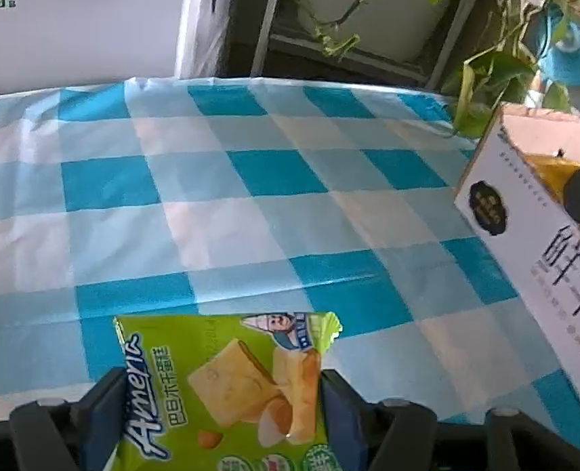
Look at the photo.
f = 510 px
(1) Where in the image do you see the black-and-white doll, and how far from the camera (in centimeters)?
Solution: This image doesn't seem to have a black-and-white doll in it.
(2) At what distance from the camera does the spot at pixel (349,228) appear (centimeters)?
Solution: 30.5 cm
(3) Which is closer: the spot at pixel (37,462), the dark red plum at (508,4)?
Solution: No dark red plum in view, so I can't say.
(4) The checked counter at (162,183) and the spot at pixel (3,457): which of them is farther from the lens?
Solution: the checked counter at (162,183)
(5) Give the pixel coordinates of a green cracker packet.
Solution: (223,406)
(6) depth check: the spot at pixel (358,165) vs the spot at pixel (461,365), which is farther
Solution: the spot at pixel (358,165)
